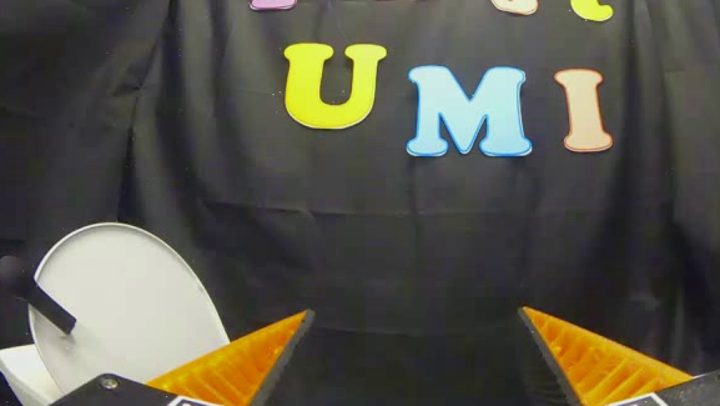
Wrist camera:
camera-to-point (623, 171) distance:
1055 millimetres
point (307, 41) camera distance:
1187 millimetres
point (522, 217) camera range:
1077 millimetres
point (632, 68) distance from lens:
1044 millimetres
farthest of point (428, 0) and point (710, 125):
point (428, 0)
